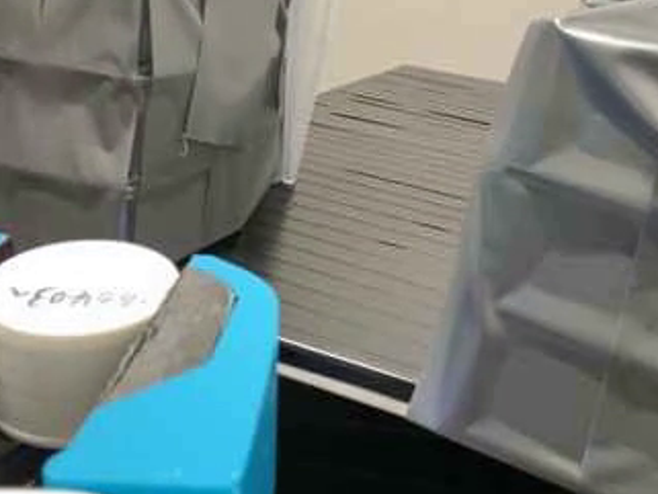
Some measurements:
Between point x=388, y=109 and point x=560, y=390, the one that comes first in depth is point x=560, y=390.
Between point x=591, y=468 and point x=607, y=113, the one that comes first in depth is point x=607, y=113.
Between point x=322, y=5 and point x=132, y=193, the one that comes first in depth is point x=322, y=5.
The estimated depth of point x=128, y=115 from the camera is 28 cm.
